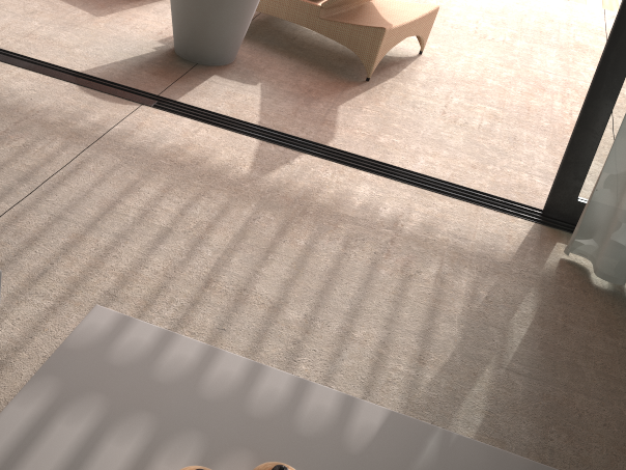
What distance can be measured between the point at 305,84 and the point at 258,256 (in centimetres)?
166

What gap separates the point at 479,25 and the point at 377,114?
1944 mm

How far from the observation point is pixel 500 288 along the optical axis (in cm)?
314

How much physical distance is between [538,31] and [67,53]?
10.6 feet

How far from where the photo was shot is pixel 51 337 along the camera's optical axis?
2.43 m

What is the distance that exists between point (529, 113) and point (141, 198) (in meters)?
2.33

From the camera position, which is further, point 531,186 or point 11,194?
point 531,186

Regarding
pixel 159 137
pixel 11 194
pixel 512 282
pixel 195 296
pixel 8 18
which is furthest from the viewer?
pixel 8 18

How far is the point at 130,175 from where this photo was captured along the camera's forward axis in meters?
3.27

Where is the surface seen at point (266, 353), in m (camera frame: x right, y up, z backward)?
(-0.13, -0.33, -2.58)

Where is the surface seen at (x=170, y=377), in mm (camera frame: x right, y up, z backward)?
(-317, -315, -2029)

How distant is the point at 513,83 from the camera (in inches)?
199

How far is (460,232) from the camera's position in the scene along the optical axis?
11.2 feet

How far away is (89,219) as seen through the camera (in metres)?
2.97

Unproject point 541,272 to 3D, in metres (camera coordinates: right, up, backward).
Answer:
(0.79, -0.13, -3.30)

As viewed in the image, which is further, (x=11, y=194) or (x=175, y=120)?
(x=175, y=120)

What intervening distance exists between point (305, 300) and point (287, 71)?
6.53 feet

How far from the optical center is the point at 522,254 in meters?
3.38

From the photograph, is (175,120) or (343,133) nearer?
(175,120)

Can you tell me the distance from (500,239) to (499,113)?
134 cm

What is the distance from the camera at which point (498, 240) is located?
3433mm

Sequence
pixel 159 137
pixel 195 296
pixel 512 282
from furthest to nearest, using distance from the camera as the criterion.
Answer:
pixel 159 137 > pixel 512 282 > pixel 195 296

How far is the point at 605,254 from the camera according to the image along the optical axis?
327 centimetres
